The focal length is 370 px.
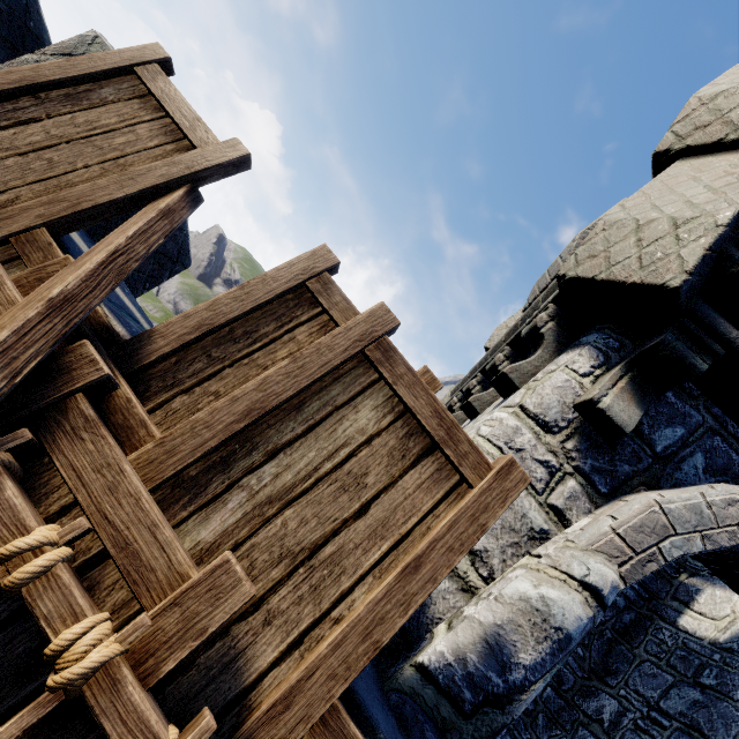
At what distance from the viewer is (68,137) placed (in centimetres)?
215

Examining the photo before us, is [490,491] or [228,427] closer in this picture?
[228,427]

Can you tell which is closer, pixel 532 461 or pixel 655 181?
pixel 532 461

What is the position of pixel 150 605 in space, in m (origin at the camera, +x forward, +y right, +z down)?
(1.14, -0.68, 0.73)

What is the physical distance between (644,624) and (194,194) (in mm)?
7819

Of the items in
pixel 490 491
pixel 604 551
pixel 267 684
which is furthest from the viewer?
pixel 604 551

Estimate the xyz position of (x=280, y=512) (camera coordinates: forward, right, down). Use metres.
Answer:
(1.55, -0.38, 0.60)

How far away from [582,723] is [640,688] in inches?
35.3

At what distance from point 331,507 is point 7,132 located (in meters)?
2.71

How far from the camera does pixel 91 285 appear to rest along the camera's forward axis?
4.72 ft

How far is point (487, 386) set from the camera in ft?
16.9

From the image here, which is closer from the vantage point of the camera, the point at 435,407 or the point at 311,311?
the point at 435,407

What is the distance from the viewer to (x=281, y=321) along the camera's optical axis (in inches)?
80.3

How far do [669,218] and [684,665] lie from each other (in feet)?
18.0

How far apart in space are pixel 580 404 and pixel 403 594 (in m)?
1.79

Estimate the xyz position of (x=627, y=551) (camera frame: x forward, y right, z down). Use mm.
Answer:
(2084, 1456, 1026)

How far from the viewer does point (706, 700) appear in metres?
4.14

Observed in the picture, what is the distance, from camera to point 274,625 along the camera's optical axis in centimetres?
140

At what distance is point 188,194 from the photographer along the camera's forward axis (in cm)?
220

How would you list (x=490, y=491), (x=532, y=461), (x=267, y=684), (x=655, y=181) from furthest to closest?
(x=655, y=181) → (x=532, y=461) → (x=490, y=491) → (x=267, y=684)

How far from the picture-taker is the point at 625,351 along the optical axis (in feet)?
9.07

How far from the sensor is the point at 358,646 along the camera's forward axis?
4.55 ft

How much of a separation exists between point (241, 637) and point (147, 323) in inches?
87.6
